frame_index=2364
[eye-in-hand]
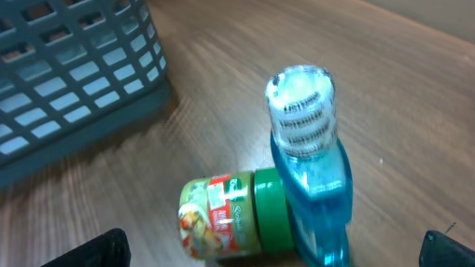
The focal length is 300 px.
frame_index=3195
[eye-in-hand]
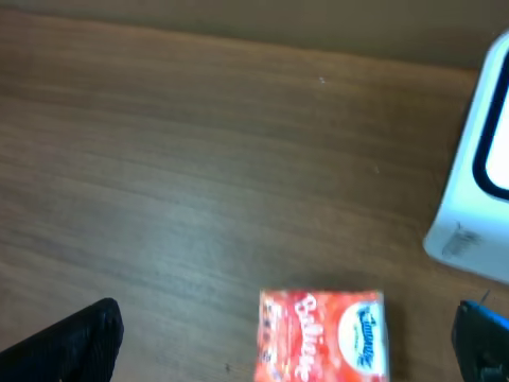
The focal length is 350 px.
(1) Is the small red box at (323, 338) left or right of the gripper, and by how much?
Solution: 19 millimetres right
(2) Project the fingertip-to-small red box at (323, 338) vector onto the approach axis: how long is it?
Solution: 65 millimetres
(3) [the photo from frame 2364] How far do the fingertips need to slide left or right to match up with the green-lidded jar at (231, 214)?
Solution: 32 millimetres left
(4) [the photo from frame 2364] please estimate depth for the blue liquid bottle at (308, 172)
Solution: 150 millimetres
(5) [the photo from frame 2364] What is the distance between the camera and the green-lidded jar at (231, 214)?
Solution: 221 millimetres
